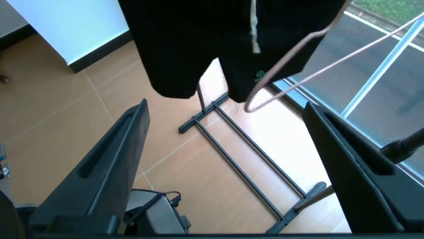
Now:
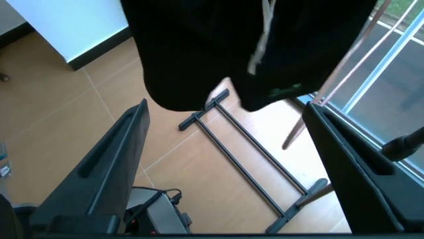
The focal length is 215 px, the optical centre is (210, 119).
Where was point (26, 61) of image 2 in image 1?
[27, 63]
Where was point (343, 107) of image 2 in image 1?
[342, 111]
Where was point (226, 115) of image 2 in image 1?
[226, 118]
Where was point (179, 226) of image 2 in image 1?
[178, 229]
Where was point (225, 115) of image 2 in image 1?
[225, 118]
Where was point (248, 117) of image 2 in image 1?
[247, 121]
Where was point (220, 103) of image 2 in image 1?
[220, 107]
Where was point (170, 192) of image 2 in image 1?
[170, 194]
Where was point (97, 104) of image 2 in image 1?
[97, 106]
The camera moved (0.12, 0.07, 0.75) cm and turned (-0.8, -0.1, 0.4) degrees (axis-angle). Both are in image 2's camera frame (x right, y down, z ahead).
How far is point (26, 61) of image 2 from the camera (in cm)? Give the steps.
Match in image 1: (27, 63)
Lens distortion: small
Without the rotation = (27, 63) rotated by (0.8, 0.1, -0.4) degrees = (27, 61)
Shift in x = 27 − 26 = 1 px, too small to triangulate
Depth by eye ≈ 182.7 cm
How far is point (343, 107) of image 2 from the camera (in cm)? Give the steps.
Match in image 1: (342, 111)
Lens distortion: small
Without the rotation = (342, 111) rotated by (0.8, 0.1, -0.4) degrees = (343, 107)
Shift in x = 343 − 343 = 0 px, too small to triangulate
Depth by eye ≈ 124.7 cm
